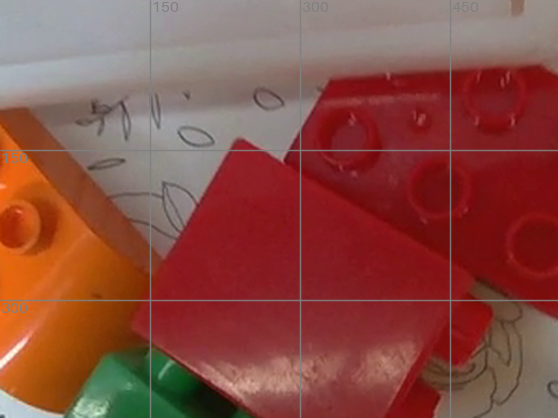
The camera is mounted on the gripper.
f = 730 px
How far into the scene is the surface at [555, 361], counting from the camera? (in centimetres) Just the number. 11.9
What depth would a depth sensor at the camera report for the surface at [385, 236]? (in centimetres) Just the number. 9.7
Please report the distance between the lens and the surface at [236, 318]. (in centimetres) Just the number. 10.1
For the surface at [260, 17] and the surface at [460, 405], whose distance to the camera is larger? surface at [460, 405]
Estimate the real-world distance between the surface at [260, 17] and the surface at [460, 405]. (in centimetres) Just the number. 7.1
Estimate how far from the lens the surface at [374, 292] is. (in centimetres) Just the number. 9.7
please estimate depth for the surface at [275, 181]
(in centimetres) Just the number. 10.2
